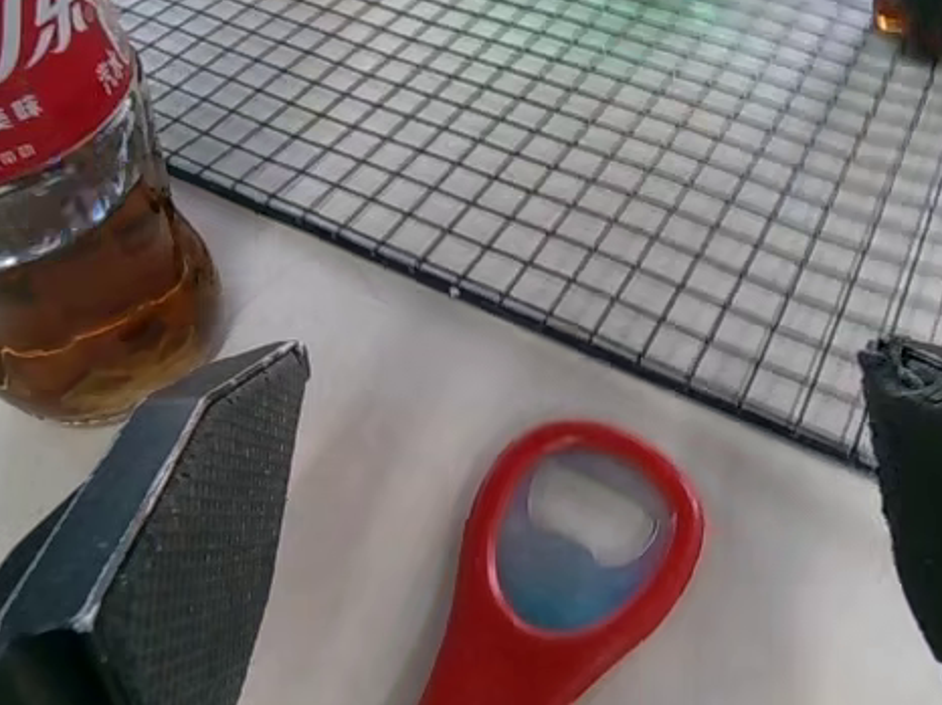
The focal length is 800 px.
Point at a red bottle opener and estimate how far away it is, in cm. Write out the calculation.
Location: (546, 615)
Edge pixels: (456, 588), (635, 645)
Size in the image = sqrt((635 - 456)**2 + (645 - 588)**2) = 188 px
Physical size ~ 3.5 cm
Depth = focal length * physical size / size in the image = 800 * 3.5 / 188 = 14.9 cm
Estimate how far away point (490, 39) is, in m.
0.274
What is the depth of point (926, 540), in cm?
8.3
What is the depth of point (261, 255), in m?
0.212
